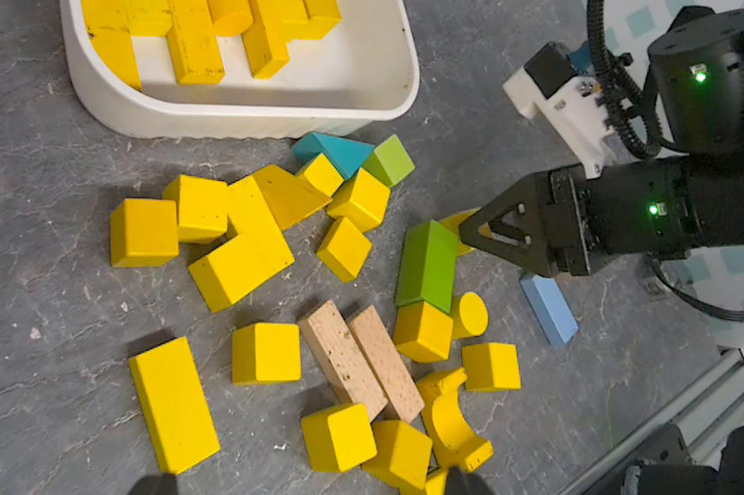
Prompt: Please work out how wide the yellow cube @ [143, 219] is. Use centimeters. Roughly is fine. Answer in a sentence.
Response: Side to side, the width of the yellow cube @ [143, 219] is about 4 cm.

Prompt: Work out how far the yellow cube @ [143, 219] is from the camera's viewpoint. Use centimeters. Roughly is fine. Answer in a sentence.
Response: The scene depth at the yellow cube @ [143, 219] is 32 cm.

